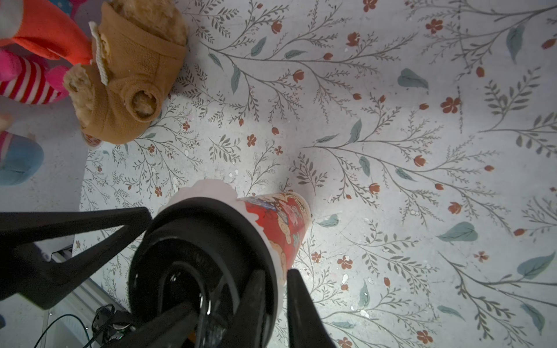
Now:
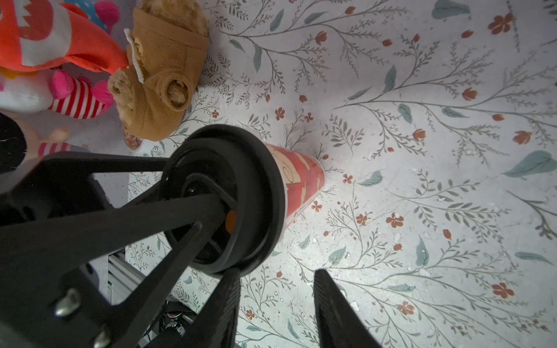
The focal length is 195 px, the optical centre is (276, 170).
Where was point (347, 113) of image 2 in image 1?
[314, 154]
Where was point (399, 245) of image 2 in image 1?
[346, 286]
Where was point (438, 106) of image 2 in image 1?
[393, 166]
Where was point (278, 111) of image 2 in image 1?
[249, 138]
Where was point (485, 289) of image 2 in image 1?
[411, 334]
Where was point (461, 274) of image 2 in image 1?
[393, 319]
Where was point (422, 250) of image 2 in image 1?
[365, 293]
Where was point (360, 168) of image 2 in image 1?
[320, 209]
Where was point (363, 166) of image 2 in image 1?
[323, 208]
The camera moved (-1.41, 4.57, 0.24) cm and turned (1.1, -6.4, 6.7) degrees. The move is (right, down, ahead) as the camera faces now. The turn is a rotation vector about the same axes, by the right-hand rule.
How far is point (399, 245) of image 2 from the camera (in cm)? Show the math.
Match in image 1: (346, 286)
Lens distortion: small, but non-square pixels can throw off triangulation
Depth by eye: about 22.8 cm
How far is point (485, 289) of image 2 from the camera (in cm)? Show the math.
Match in image 1: (411, 334)
Lens distortion: small, but non-square pixels can throw off triangulation
Depth by eye: about 19.6 cm
